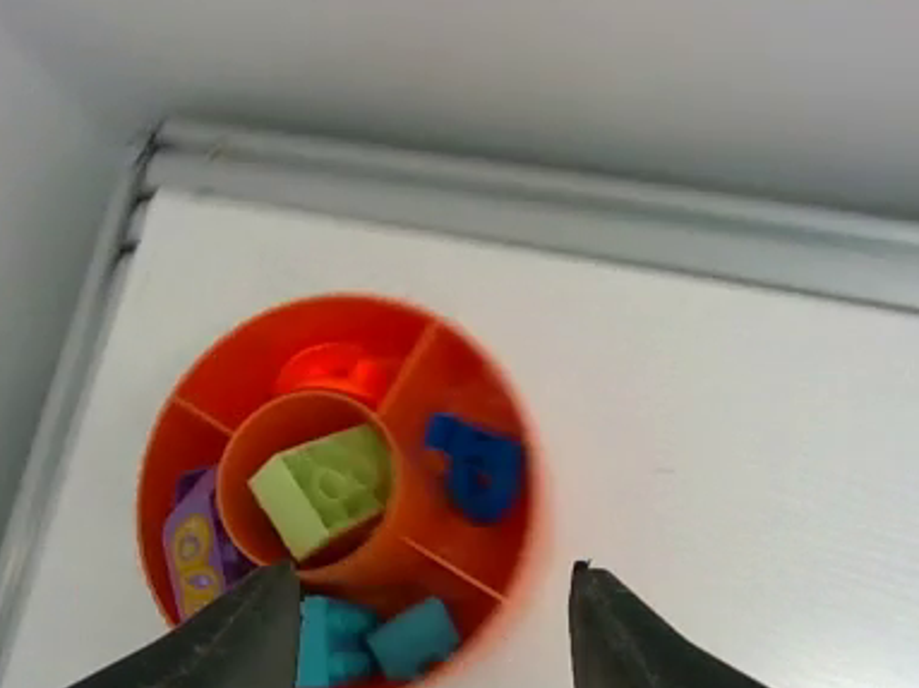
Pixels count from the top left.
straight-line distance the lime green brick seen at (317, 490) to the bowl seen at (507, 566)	73 millimeters
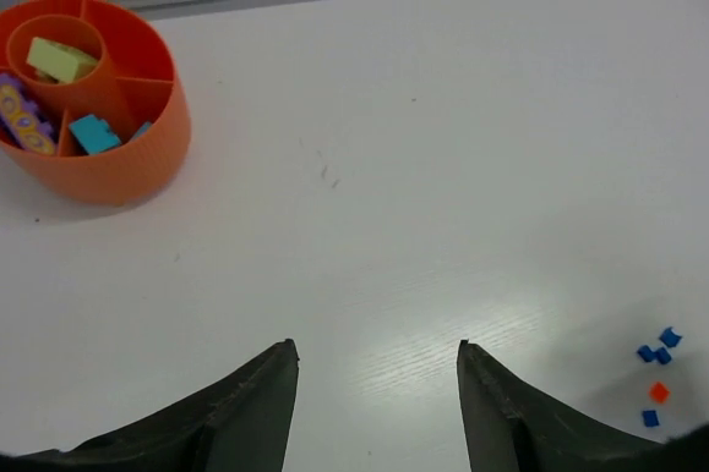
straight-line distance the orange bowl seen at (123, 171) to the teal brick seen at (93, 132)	34 millimeters
